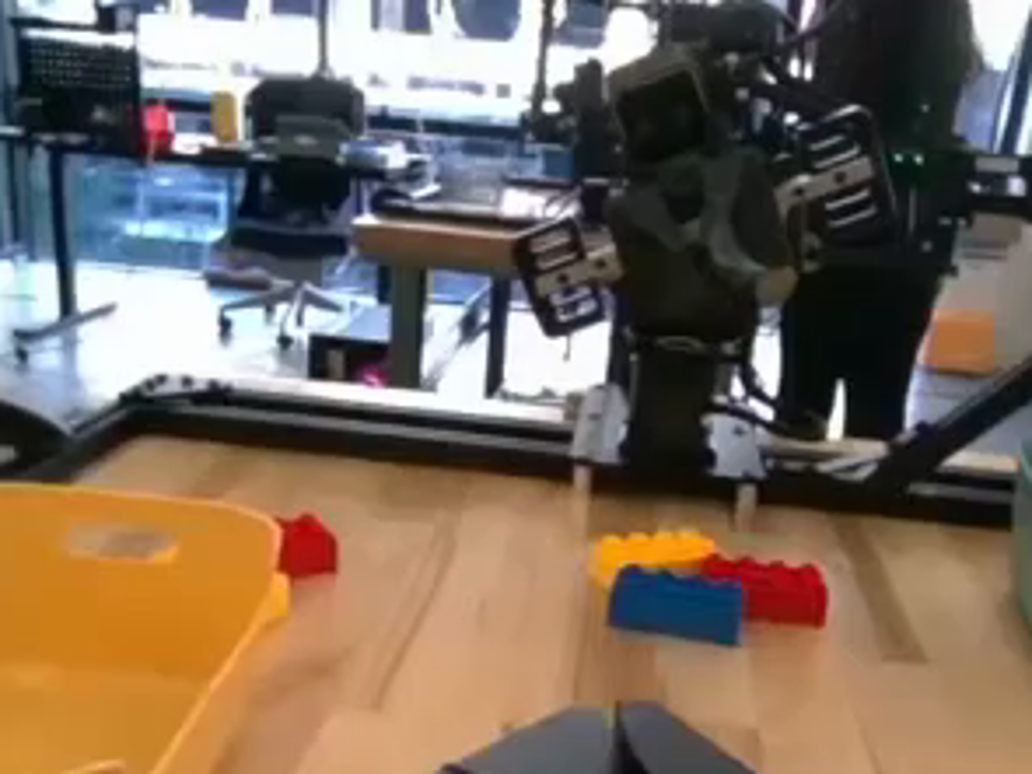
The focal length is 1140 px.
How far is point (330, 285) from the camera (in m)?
3.802
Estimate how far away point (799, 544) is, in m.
0.682
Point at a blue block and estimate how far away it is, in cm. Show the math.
Location: (680, 604)
Endpoints: (610, 595), (742, 615)
Size in the image = √((742 − 610)² + (615 − 595)²) = 134 px
Real size ≈ 6.4 cm
Depth = focal length × real size / size in the image = 1140 × 6.4 / 134 = 54.4 cm
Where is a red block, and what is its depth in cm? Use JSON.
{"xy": [788, 600], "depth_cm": 57.2}
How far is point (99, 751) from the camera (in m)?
0.417
